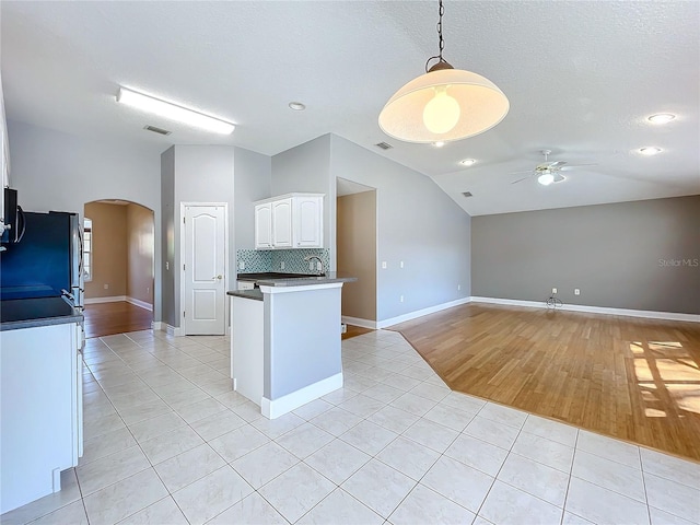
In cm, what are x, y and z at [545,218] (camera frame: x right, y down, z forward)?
(483, -110, 771)

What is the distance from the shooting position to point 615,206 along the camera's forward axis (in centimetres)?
689

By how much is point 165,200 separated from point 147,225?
2.98 metres

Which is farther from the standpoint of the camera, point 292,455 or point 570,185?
point 570,185

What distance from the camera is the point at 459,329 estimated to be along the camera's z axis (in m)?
5.46

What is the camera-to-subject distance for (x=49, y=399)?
165cm

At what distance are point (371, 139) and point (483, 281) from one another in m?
5.73

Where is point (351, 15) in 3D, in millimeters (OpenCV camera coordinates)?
(12, -1749, 2209)

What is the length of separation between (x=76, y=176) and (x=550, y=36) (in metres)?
6.11

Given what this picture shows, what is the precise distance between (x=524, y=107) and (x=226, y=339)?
4920 mm

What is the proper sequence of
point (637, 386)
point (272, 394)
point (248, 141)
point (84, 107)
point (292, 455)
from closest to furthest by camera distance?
1. point (292, 455)
2. point (272, 394)
3. point (637, 386)
4. point (84, 107)
5. point (248, 141)

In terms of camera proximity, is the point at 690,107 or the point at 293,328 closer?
the point at 293,328

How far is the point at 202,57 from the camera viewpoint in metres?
2.72

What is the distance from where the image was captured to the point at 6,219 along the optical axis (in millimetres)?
2477

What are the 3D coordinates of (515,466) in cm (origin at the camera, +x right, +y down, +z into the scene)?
(101, 125, 190)

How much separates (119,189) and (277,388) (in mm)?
4669

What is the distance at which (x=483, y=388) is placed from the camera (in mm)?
3031

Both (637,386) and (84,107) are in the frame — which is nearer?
(637,386)

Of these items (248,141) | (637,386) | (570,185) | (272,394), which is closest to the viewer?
(272,394)

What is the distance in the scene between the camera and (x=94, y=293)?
27.7ft

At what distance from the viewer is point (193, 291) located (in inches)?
198

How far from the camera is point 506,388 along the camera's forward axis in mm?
3033

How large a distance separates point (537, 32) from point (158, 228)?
229 inches
